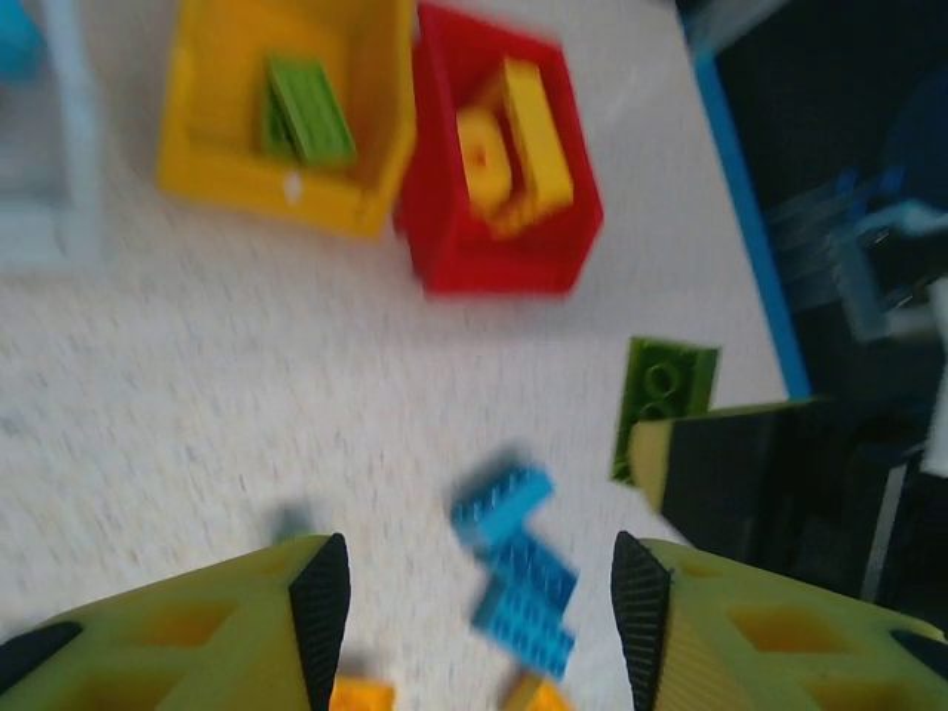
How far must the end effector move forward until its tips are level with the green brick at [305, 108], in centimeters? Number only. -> 29.4
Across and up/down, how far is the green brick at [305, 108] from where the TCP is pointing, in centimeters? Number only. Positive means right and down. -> [-10.5, -4.9]
